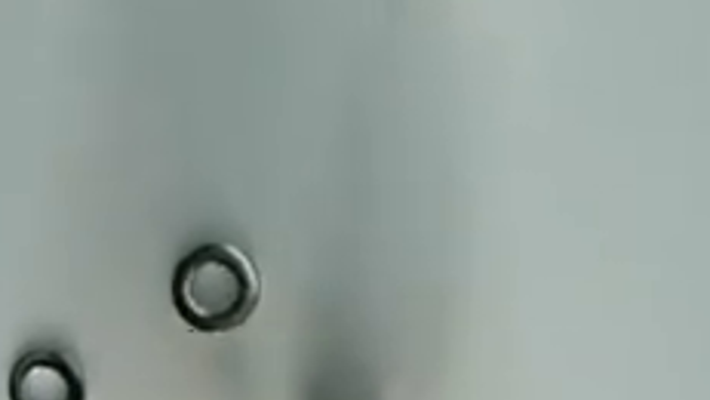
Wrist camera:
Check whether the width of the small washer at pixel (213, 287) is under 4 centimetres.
yes
